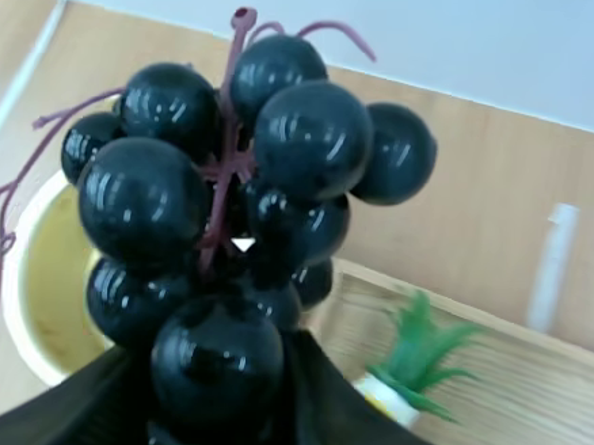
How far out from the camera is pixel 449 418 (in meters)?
0.313

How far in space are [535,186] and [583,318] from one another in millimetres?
88

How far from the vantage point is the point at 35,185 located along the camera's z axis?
1.344 feet

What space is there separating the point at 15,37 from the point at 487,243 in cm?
43.1

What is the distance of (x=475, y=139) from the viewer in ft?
1.210

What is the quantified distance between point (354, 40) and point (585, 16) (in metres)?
0.152

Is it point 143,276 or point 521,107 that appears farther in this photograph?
point 521,107

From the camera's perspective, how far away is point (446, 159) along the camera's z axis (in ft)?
1.207

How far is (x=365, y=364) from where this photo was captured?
12.87 inches

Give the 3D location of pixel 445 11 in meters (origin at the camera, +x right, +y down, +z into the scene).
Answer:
(0.091, -0.130, 0.322)

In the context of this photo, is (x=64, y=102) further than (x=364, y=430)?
Yes

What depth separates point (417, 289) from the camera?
0.338 metres

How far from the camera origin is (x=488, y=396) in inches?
12.34

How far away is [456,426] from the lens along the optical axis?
1.022 feet

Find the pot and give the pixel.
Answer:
[35,288]

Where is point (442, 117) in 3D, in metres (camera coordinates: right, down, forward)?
(0.104, -0.075, 0.378)

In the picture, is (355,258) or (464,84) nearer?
(355,258)

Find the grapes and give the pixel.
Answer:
(239, 220)

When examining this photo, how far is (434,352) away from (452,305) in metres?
0.031
